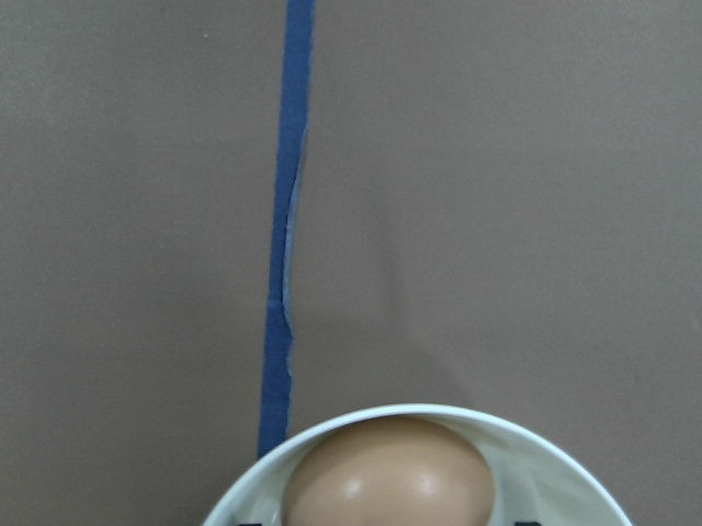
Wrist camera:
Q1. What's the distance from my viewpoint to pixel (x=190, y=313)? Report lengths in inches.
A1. About 6.9 inches.

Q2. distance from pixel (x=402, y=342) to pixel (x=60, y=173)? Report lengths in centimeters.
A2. About 13.2 centimeters.

